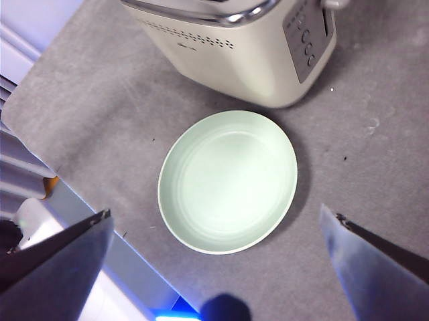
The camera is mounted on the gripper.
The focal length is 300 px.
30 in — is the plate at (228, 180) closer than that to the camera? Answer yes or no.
Yes.
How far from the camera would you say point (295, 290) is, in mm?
335
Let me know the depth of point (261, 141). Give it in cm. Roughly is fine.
41
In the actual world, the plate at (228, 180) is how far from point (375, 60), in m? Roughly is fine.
0.25
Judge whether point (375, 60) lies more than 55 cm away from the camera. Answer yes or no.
No.
